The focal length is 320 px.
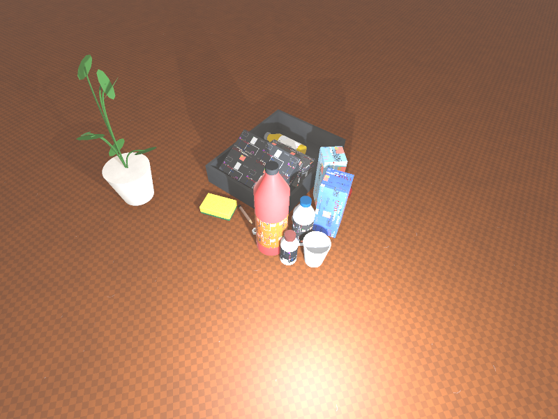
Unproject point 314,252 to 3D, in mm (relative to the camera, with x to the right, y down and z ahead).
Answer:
(102, 124, 931)

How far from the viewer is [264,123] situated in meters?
1.202

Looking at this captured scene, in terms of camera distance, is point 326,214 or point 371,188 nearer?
point 326,214

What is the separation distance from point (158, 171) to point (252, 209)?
0.377 metres

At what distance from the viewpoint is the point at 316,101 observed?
1427mm

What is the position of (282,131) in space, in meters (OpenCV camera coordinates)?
(0.015, -0.310, 1.282)

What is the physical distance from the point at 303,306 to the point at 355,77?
1.193 m

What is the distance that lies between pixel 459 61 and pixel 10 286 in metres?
2.108

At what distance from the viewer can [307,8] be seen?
211.3cm

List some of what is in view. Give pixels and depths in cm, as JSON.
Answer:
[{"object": "bottle", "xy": [303, 218], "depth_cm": 85.3}, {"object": "sponge", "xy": [218, 207], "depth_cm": 99.7}]

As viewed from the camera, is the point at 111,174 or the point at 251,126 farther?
the point at 251,126

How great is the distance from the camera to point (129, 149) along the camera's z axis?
1.201 metres

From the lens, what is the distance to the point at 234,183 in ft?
3.305

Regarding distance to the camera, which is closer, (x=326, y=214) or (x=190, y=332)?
(x=190, y=332)

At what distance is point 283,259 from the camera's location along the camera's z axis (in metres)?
0.892

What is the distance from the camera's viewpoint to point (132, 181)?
93.0 centimetres

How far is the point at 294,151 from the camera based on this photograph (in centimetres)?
110.9

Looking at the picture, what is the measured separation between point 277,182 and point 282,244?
0.194 metres
